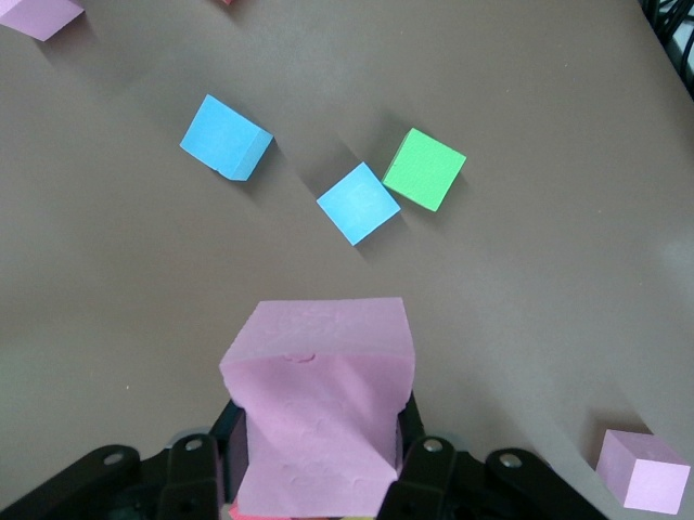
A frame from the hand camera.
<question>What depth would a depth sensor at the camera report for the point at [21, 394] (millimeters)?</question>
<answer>Roughly 542 millimeters.</answer>
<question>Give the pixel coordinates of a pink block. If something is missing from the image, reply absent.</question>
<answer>[322, 404]</answer>
